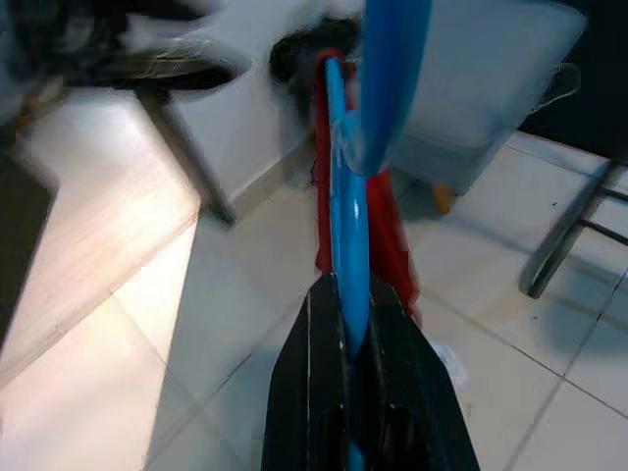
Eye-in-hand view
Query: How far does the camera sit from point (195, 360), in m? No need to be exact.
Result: About 0.97 meters from the camera.
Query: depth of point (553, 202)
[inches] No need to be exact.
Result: Depth: 40 inches.
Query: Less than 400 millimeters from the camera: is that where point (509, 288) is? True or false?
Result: False.
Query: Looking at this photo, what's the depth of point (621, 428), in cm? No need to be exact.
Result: About 73 centimeters from the camera.
